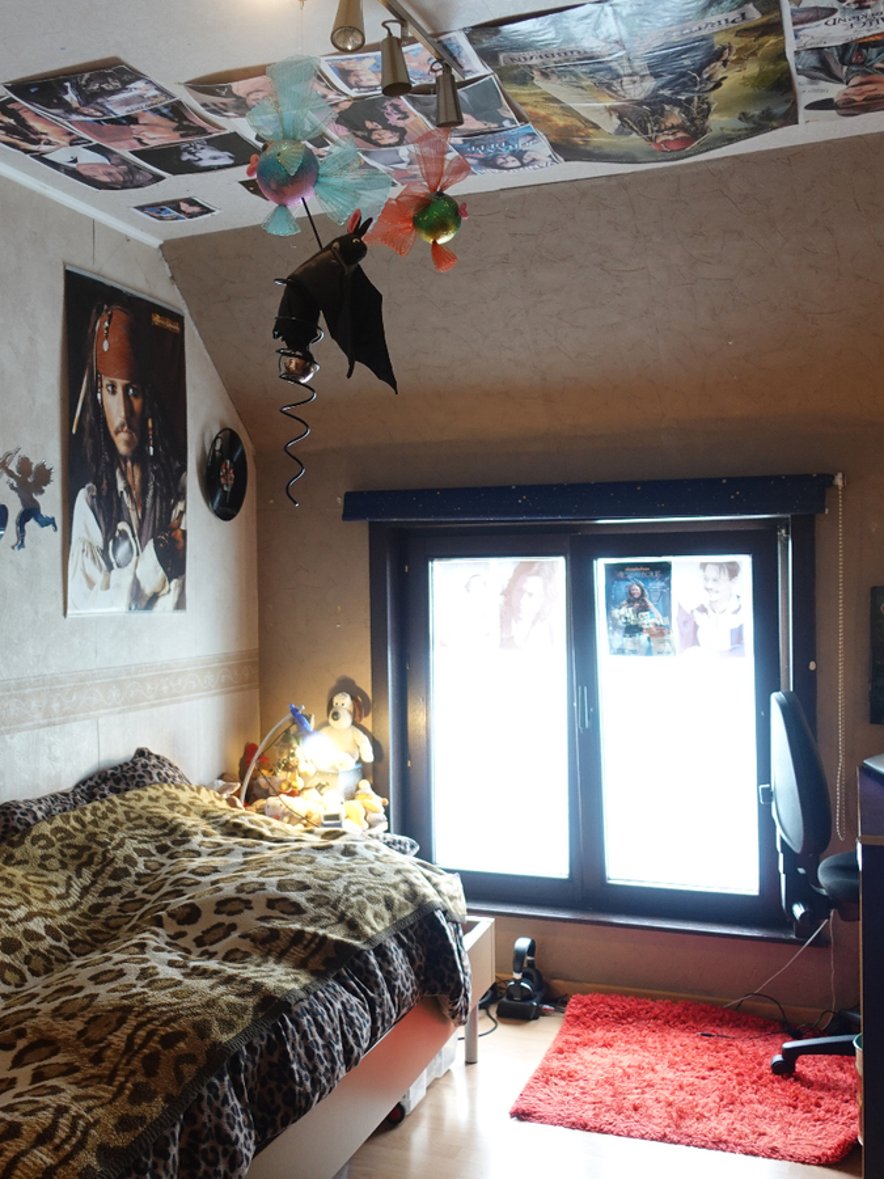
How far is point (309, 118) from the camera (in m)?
1.885
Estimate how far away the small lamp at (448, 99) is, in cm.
224.0
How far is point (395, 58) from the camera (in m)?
2.022
